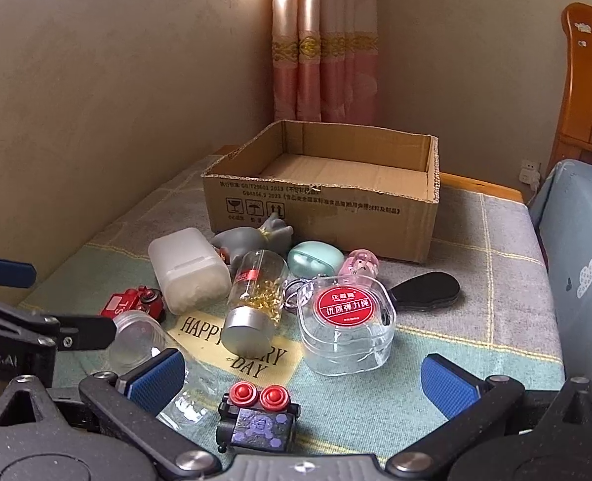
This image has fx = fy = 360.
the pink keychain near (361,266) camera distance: 13.3 inches
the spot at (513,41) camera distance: 41.8 inches
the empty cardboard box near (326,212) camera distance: 14.8 inches
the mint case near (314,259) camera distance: 14.2 inches
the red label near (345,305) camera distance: 10.9 inches
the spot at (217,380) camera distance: 10.4 inches
